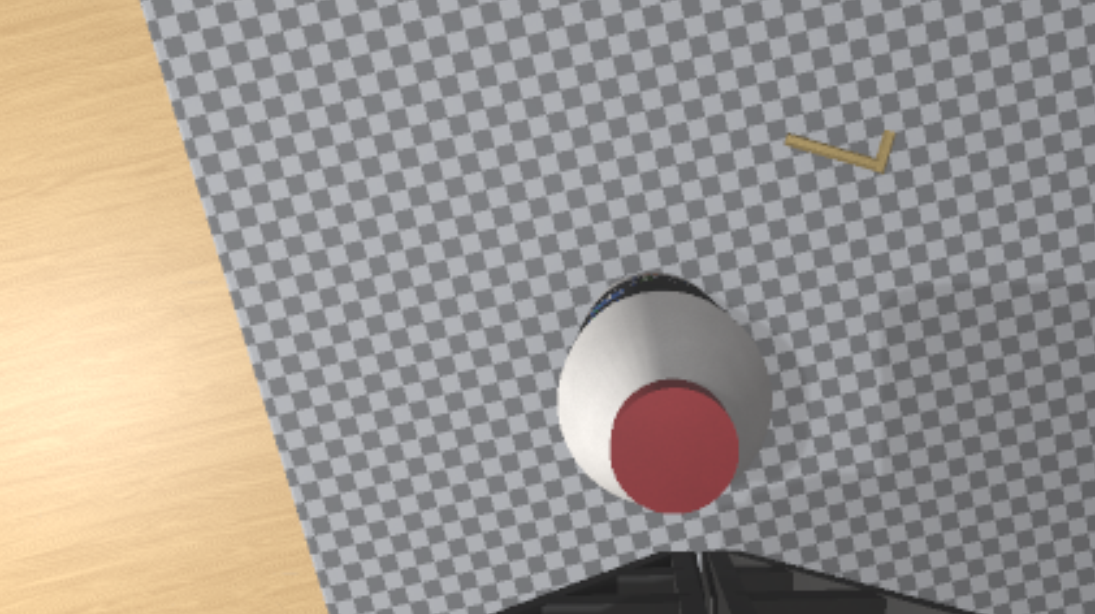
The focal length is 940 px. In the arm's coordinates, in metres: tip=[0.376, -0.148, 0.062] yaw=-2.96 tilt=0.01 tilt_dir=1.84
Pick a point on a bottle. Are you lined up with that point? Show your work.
Bottle: pixel (664, 420)
Going straight down, the gripper lands at: (669, 437)
Offset right in the picture ≈ -0.001 m
Offset up in the picture ≈ 0.003 m
Picture right, in the arm's axes = (cos(yaw), sin(yaw)) = (cos(-2.96), sin(-2.96)) = (-0.984, -0.181)
Picture up, in the arm's axes = (-sin(yaw), cos(yaw)) = (0.181, -0.984)
Move = offset right × picture right + offset up × picture up = -0.001 × (-0.984, -0.181) + 0.003 × (0.181, -0.984) = (0.002, -0.003) m
Goal = tip + move = (0.376, -0.148) + (0.002, -0.003) = (0.378, -0.151) m
Length of the move = √(0.002² + (-0.003)²) = 0.004 m
Lined up (within 0.02 m)? 0.004 < 0.02, so yes
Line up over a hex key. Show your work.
Hex key: pixel (844, 152)
Going straight down, the gripper lands at: (669, 437)
Offset right in the picture ≈ 0.082 m
Offset up in the picture ≈ 0.076 m
Picture right, in the arm's axes = (cos(yaw), sin(yaw)) = (cos(-2.96), sin(-2.96)) = (-0.984, -0.181)
Picture up, in the arm's axes = (-sin(yaw), cos(yaw)) = (0.181, -0.984)
Move = offset right × picture right + offset up × picture up = 0.082 × (-0.984, -0.181) + 0.076 × (0.181, -0.984) = (-0.067, -0.090) m
Goal = tip + move = (0.376, -0.148) + (-0.067, -0.090) = (0.309, -0.238) m
Length of the move = √((-0.067)² + (-0.090)²) = 0.112 m
Already lined up (within 0.02 m)? 0.112 ≥ 0.02, so no
